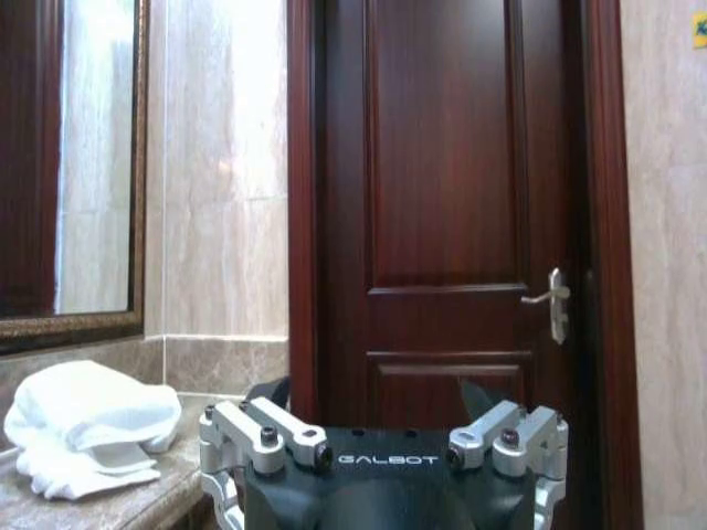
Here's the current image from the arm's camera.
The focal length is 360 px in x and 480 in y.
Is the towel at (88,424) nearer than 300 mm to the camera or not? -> no
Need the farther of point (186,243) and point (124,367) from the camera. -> point (186,243)
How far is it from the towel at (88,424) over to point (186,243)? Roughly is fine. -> 578 mm
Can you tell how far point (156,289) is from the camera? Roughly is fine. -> 1009 mm
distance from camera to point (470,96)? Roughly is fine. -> 988 mm
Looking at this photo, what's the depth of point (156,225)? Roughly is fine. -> 1025 mm
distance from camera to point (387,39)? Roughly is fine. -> 1041 mm
